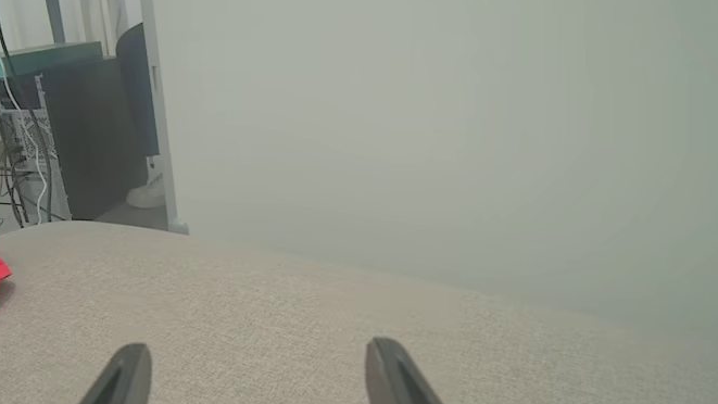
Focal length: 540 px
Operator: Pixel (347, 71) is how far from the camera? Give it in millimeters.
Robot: 791 mm
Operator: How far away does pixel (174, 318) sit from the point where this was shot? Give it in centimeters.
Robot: 38.2 cm
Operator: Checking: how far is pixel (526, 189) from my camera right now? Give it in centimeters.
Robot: 74.4 cm
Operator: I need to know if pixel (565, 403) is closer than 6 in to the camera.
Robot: nope
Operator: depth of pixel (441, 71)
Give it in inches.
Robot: 29.4 in
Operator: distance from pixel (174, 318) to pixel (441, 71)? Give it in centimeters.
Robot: 49.8 cm
